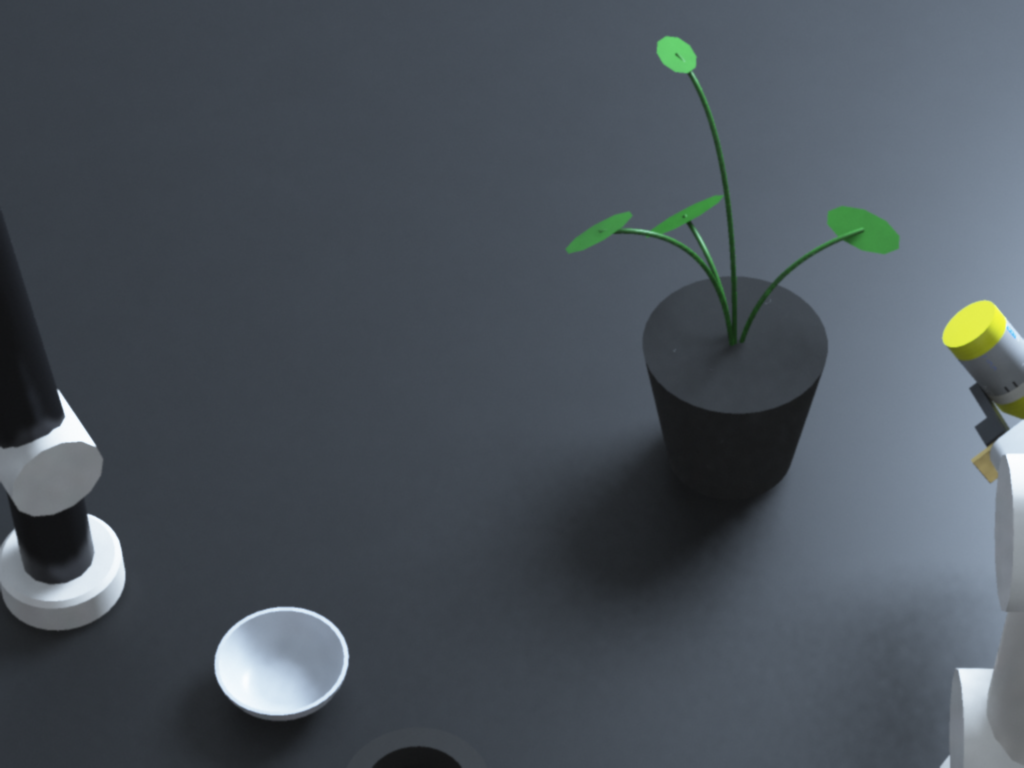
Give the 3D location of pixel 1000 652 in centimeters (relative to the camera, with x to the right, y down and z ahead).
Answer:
(32.0, 17.6, 206.1)

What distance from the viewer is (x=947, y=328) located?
91.58 inches

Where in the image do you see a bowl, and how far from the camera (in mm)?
(281, 663), 2366 mm

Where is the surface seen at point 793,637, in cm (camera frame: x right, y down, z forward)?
(21.3, 19.1, 237.7)

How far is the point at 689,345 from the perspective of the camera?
7.889ft

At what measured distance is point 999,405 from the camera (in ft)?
7.656

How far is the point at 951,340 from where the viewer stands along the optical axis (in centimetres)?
231.1

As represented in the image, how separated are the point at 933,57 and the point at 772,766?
0.780 metres

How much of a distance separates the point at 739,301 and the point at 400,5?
22.86 inches

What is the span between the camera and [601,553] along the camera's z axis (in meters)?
2.435

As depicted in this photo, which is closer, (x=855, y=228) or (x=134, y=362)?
(x=855, y=228)

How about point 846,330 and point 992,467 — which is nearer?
point 992,467

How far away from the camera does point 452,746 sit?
228.9 centimetres

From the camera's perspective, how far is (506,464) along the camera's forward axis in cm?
249.6

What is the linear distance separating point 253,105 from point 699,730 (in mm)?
769

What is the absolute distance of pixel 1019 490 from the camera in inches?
73.90

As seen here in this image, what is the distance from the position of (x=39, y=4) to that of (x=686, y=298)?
2.515 ft

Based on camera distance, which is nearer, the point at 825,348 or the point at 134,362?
the point at 825,348
